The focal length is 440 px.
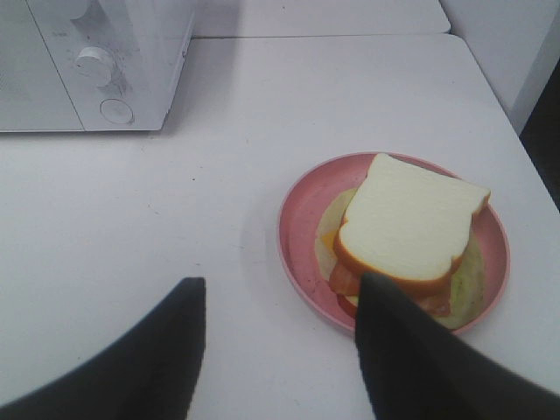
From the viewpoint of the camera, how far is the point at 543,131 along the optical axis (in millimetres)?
552

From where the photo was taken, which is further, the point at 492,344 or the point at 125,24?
the point at 125,24

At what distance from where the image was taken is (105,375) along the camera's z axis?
71 mm

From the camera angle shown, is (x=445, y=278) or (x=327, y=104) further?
(x=327, y=104)

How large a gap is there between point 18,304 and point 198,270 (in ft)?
0.527

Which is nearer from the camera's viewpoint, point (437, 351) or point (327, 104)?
point (437, 351)

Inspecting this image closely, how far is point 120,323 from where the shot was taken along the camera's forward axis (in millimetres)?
385

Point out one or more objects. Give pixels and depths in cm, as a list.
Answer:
- whole sandwich [407,227]: 37.2 cm

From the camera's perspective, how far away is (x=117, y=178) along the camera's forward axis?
49.7 centimetres

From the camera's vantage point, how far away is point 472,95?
0.584m

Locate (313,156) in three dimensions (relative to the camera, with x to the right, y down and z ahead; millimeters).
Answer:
(40, -44, 516)

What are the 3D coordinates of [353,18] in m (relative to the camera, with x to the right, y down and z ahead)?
(0.121, -0.288, 0.726)

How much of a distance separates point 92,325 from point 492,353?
0.338 m

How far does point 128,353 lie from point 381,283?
0.204 ft

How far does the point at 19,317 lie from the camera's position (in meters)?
0.391

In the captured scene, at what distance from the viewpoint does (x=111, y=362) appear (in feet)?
0.248

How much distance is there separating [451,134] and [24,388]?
1.656 feet

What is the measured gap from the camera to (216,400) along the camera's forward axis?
342 mm
